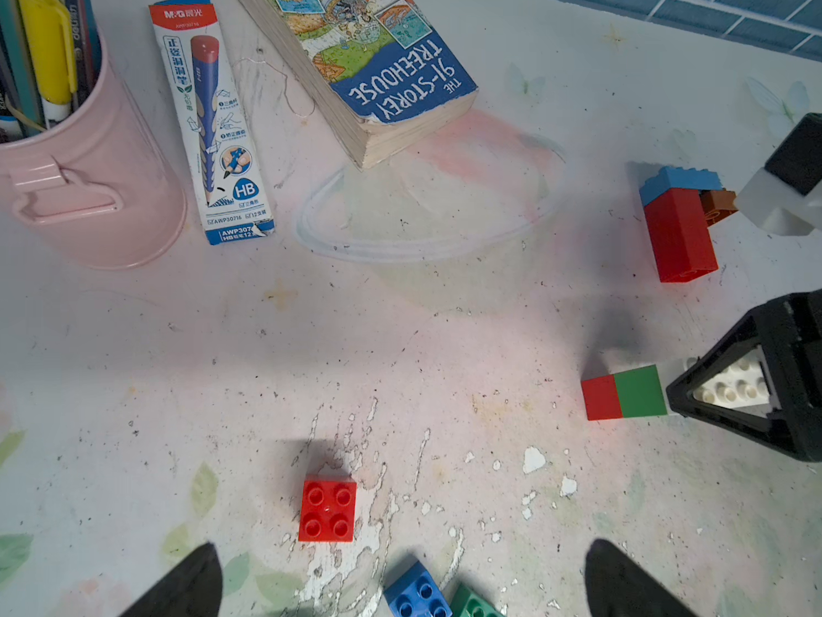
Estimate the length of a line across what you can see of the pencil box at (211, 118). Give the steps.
True span ≈ 4.6 cm
Opposite edges: (180, 127), (243, 111)
Span in the image = √((243 − 180)² + (127 − 111)²) = 65 px
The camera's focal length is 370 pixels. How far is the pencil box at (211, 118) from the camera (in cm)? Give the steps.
Depth = focal length × true span ÷ span in the image = 370 × 4.6 ÷ 65 = 26.2 cm
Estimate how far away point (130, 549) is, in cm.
22.7
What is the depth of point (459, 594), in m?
0.258
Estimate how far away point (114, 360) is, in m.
0.246
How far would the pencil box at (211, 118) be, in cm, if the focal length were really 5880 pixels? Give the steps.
Depth = focal length × true span ÷ span in the image = 5880 × 4.6 ÷ 65 = 416.1 cm
